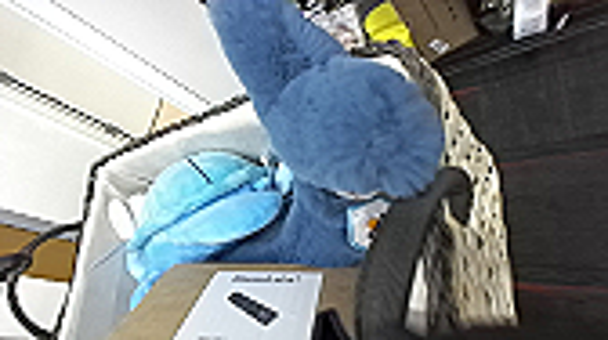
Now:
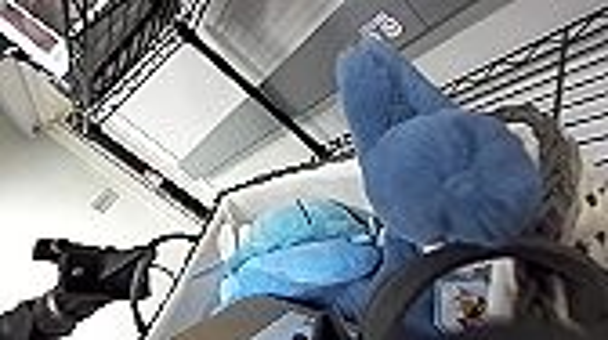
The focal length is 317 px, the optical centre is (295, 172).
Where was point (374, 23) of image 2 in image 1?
out of view
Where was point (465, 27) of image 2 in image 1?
out of view
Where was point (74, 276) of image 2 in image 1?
out of view
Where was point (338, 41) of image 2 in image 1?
out of view
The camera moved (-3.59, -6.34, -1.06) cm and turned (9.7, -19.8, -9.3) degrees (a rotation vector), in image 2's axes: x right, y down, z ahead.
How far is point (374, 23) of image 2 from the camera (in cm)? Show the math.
Match in image 1: out of view, so can't triangulate
Estimated depth: about 42.4 cm
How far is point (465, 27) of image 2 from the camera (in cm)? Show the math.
Match in image 1: out of view, so can't triangulate
Estimated depth: about 36.4 cm
